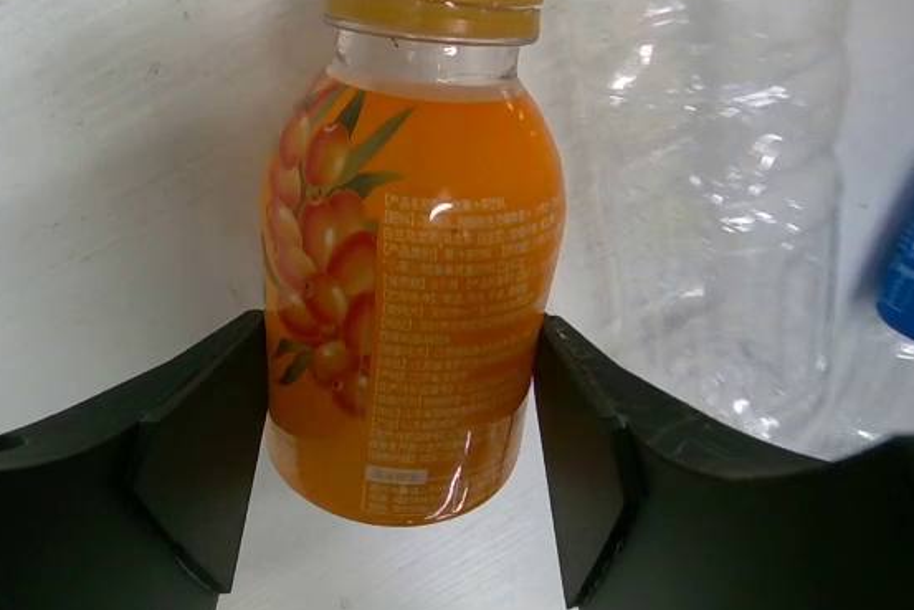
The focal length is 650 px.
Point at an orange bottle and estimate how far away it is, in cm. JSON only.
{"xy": [414, 207], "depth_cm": 10.6}
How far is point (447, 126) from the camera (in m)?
0.107
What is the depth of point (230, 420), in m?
0.115
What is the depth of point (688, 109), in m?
0.210
